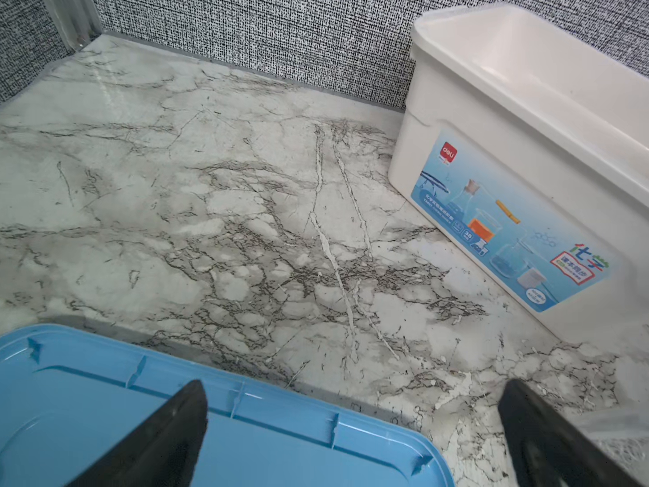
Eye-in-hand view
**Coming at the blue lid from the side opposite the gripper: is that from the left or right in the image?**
left

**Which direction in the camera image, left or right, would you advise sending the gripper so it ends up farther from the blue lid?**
right

